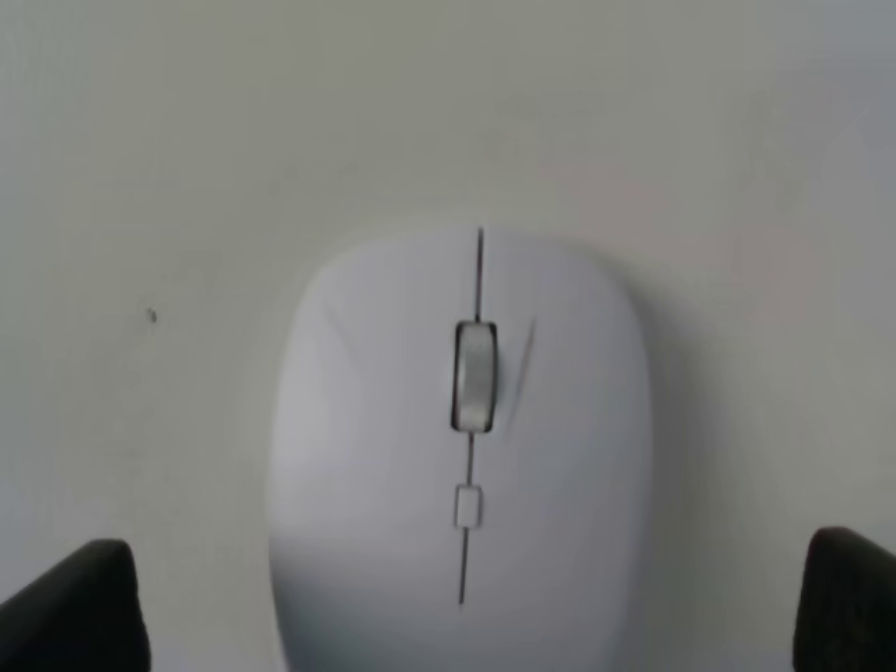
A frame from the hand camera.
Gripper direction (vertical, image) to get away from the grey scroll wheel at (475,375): down.
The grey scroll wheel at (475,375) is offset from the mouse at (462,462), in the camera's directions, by 0.2 centimetres to the right, 1.4 centimetres up and 0.0 centimetres back.
